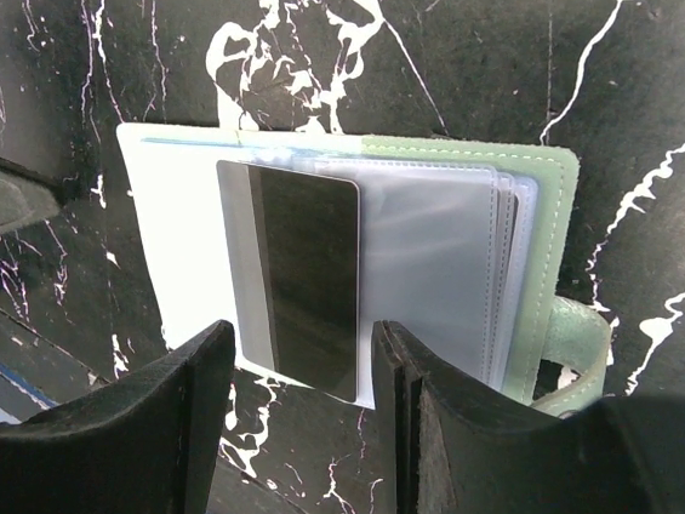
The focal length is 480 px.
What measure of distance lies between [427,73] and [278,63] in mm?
47

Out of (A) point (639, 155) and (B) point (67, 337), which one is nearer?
(A) point (639, 155)

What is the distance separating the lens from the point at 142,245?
21.1 cm

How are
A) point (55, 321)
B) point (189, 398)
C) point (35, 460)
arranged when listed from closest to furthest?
point (35, 460), point (189, 398), point (55, 321)

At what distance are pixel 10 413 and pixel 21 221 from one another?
278mm

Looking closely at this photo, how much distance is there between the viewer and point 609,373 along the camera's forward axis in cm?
13.9

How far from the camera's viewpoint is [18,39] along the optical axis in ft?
0.632

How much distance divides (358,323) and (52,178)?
0.165 metres

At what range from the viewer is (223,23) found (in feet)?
0.487

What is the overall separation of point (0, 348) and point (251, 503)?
9.20 inches

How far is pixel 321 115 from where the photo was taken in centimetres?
14.6

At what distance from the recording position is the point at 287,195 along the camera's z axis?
0.152 metres

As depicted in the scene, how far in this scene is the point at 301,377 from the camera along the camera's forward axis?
190 mm

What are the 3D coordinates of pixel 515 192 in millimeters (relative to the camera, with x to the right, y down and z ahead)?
(45, -17, 126)

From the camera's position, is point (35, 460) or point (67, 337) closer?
point (35, 460)

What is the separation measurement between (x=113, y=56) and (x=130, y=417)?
0.152 m

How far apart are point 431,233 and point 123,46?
0.128 m

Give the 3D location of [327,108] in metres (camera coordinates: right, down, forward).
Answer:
(-0.004, -0.044, 0.145)

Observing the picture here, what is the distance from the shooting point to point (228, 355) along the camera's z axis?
5.34 inches

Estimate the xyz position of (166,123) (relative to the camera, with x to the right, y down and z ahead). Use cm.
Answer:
(-6.5, -4.9, 17.5)

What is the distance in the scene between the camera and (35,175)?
207 mm

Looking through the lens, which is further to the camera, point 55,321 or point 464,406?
point 55,321

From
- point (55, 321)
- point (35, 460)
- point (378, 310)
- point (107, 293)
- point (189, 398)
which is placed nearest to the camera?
point (35, 460)
